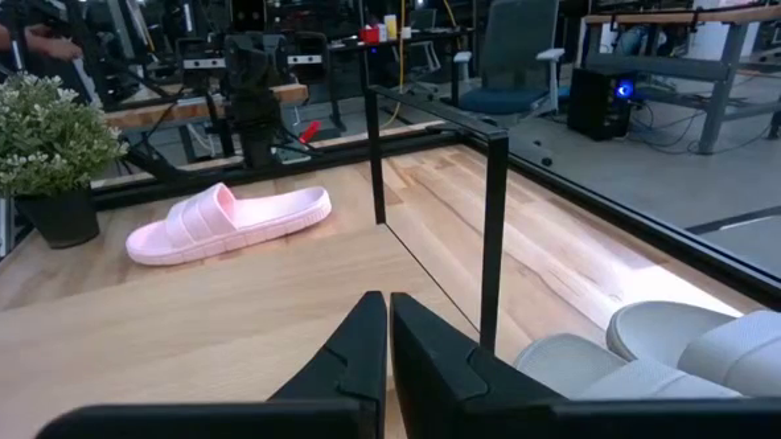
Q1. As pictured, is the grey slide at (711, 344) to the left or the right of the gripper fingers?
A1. right

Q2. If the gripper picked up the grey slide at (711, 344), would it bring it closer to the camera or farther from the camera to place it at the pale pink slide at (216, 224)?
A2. farther

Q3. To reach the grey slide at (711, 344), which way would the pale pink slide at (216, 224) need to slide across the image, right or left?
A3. right

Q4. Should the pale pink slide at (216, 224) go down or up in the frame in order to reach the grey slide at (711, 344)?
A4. down

